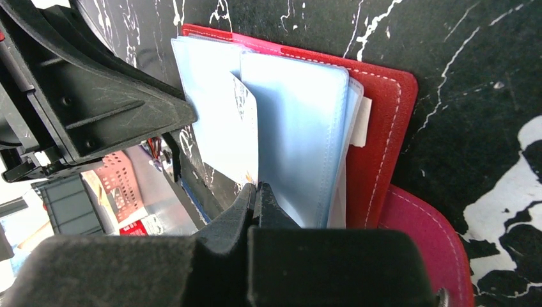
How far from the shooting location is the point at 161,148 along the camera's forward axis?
0.359 meters

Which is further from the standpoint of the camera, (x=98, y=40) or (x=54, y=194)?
(x=54, y=194)

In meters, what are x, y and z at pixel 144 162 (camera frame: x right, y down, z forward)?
(-0.243, 0.012, 0.527)

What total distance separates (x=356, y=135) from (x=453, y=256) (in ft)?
0.163

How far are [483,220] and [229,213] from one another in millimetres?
80

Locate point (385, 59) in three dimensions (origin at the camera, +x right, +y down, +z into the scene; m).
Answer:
(0.036, -0.031, 0.088)

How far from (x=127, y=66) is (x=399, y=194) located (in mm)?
196

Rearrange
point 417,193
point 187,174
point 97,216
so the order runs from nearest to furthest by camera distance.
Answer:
1. point 417,193
2. point 187,174
3. point 97,216

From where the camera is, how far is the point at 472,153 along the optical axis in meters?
0.078

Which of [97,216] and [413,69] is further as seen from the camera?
[97,216]

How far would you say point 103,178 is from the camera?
654mm

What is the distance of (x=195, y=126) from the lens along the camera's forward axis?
0.667 feet

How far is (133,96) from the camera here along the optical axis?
177 millimetres

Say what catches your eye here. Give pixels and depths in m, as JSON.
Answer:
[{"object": "open card holder", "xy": [384, 115], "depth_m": 0.092}, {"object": "pale credit card", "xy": [235, 137], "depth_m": 0.166}]

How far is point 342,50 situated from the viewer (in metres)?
0.099

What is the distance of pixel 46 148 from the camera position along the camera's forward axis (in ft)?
0.567

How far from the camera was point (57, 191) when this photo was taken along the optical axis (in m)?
2.210

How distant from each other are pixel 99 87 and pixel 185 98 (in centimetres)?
5.3
